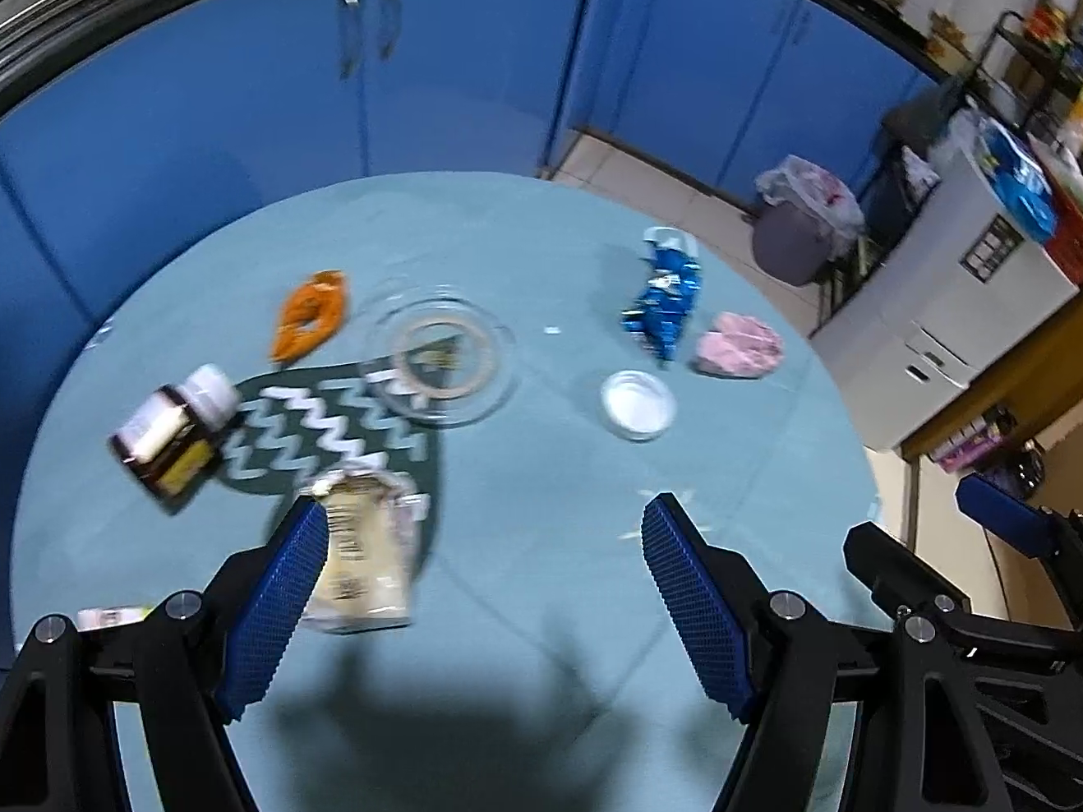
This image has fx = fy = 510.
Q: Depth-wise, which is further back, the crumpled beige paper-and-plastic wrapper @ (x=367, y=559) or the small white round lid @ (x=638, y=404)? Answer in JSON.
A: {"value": "small white round lid"}
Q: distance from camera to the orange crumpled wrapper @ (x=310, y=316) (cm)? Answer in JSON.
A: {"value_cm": 29.0}
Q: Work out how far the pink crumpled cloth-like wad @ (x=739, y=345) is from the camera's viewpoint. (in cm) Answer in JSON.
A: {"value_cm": 29.3}
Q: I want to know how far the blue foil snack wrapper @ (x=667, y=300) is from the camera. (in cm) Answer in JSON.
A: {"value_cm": 30.3}
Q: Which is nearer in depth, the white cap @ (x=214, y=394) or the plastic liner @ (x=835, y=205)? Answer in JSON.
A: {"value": "white cap"}
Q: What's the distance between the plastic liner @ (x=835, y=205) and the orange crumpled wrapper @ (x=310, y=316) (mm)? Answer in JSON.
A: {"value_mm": 1412}
